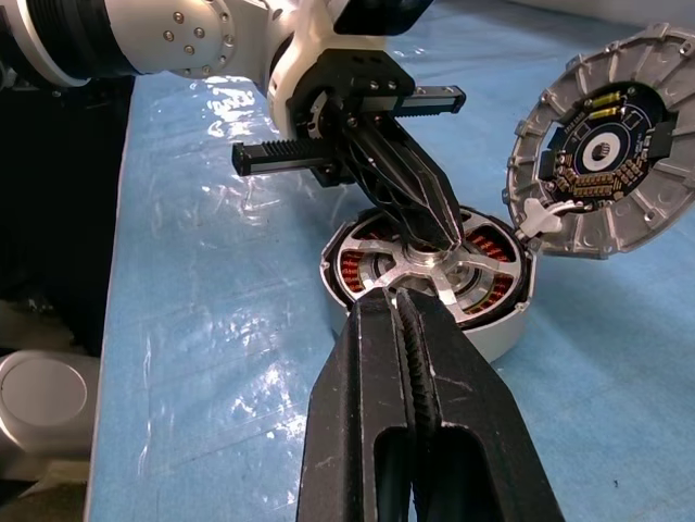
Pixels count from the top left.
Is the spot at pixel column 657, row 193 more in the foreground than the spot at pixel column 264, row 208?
yes
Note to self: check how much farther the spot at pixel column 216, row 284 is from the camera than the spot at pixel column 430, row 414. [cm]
17.3
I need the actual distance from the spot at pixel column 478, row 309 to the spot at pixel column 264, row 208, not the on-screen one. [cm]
17.3
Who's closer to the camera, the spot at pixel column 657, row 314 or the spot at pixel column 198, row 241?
spot at pixel column 657, row 314
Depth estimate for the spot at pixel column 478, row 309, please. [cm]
16.4
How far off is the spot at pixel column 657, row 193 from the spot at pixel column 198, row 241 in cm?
23.2
